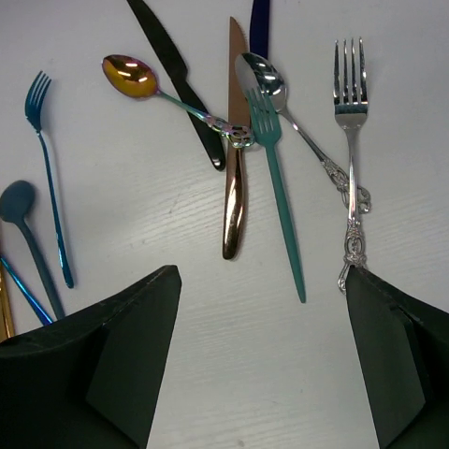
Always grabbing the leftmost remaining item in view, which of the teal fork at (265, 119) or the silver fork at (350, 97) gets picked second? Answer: the silver fork
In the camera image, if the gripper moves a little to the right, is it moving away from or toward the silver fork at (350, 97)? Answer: toward
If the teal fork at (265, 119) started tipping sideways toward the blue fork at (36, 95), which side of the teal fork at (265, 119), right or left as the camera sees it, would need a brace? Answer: left
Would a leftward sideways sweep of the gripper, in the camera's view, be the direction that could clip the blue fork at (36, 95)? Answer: yes
